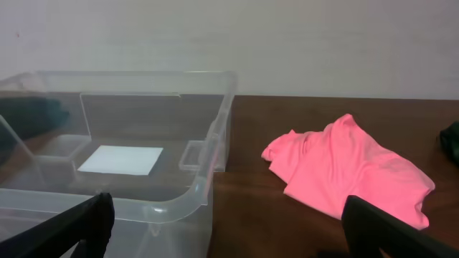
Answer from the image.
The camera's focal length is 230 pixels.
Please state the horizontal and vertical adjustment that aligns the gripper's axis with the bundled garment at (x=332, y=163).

right 5.3 in / down 3.8 in

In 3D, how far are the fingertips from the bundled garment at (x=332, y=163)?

9.8 in

